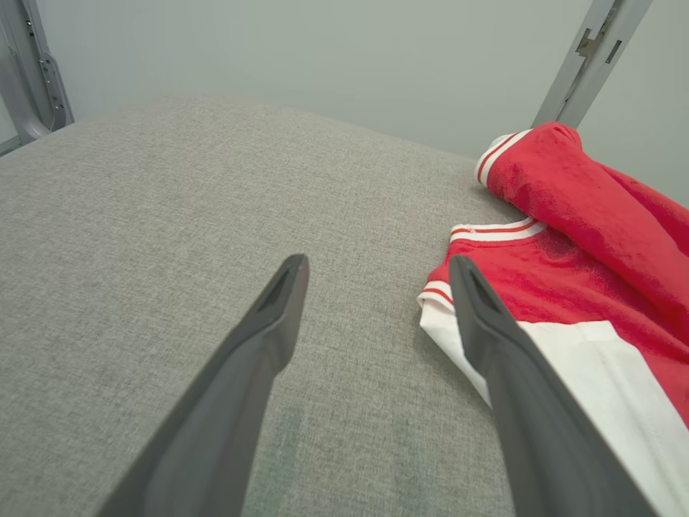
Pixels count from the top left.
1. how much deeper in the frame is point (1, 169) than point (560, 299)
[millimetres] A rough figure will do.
approximately 56 mm
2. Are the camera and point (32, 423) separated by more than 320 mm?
no
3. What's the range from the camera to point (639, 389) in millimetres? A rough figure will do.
approximately 148 mm
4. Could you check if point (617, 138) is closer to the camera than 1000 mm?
yes
